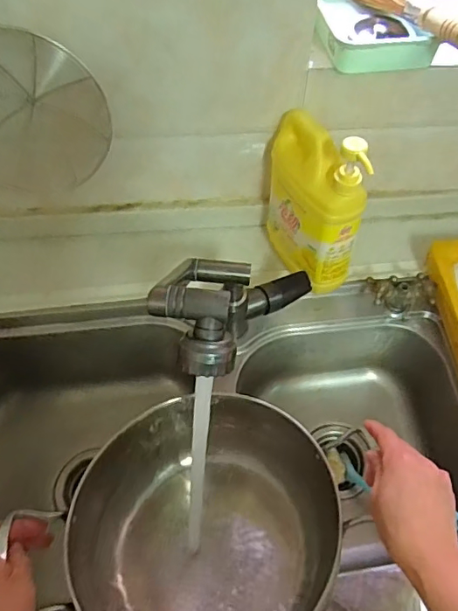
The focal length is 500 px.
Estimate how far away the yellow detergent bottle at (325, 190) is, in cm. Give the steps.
Opposite edges: (349, 136), (316, 293)
Actual size ≈ 20.5 cm
Size in the image = √((349 - 316)² + (293 - 136)²) = 160 px
Depth = focal length · actual size / size in the image = 500 · 20.5 / 160 = 64.1 cm
